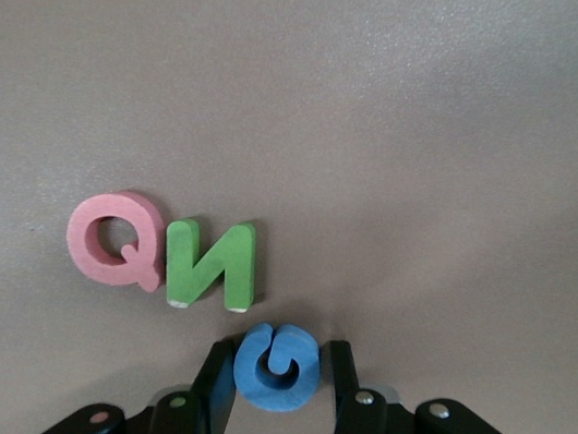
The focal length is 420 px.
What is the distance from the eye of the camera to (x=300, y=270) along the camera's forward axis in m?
0.154

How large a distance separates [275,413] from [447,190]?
0.106m

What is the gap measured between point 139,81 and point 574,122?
15.1cm

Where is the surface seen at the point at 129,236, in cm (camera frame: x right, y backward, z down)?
(-5.8, -15.7, 0.7)

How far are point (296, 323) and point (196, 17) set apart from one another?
0.113 meters

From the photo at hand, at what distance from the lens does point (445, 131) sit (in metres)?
0.142

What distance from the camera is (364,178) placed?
0.147 metres

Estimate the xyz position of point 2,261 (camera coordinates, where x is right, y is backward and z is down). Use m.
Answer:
(-0.108, -0.163, 0.017)

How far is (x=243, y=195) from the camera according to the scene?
15.1 centimetres

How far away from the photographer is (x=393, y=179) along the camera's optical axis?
0.479ft

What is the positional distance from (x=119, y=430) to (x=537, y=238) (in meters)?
0.144

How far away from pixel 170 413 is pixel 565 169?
0.147 m

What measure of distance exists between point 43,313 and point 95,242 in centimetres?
3.9

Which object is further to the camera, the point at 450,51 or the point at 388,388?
the point at 388,388

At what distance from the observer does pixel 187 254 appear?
14.8cm

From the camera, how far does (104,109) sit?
0.495 ft

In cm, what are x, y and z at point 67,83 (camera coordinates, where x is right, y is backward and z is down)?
(-7.8, -15.0, -4.7)

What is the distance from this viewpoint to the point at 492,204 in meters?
0.144

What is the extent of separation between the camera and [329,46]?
0.141m
